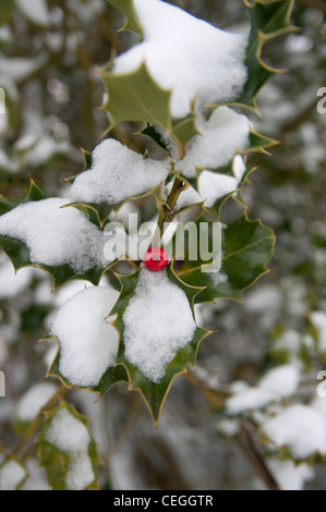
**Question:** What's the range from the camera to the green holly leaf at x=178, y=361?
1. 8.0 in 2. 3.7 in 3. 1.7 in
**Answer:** 1.

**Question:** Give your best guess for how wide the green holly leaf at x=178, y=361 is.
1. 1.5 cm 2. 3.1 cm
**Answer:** 2.

